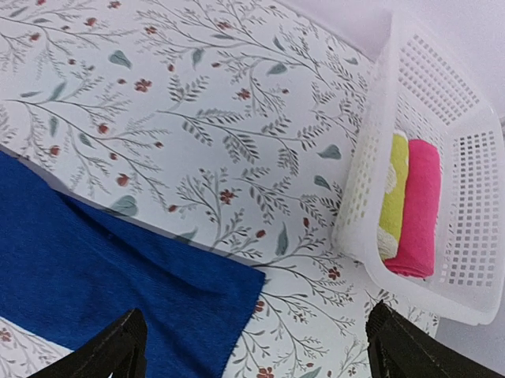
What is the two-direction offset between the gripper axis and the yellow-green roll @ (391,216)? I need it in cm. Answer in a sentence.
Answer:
The sideways and vertical offset from the gripper's axis to the yellow-green roll @ (391,216) is 12.5 cm right and 3.2 cm down.
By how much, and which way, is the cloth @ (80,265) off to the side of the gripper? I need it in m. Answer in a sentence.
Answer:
To line the gripper up with the cloth @ (80,265), it needs to move 0.148 m left.
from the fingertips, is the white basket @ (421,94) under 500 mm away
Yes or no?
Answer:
yes
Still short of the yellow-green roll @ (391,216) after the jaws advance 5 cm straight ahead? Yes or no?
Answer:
yes
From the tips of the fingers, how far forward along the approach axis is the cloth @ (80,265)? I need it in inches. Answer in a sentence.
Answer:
In the pointing direction, the distance still to close between the jaws and the cloth @ (80,265) is 3.2 in.
